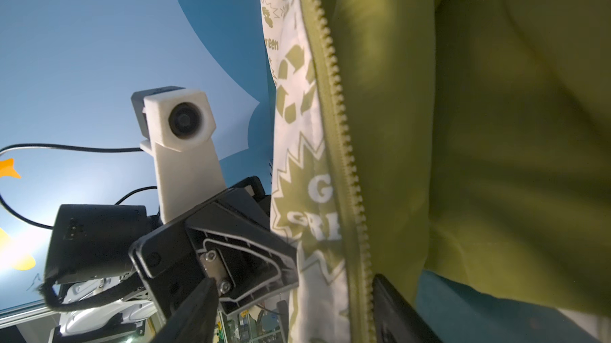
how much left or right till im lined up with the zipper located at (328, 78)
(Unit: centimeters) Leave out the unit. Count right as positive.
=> 1.5
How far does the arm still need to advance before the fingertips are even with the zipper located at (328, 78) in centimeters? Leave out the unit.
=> 1.9
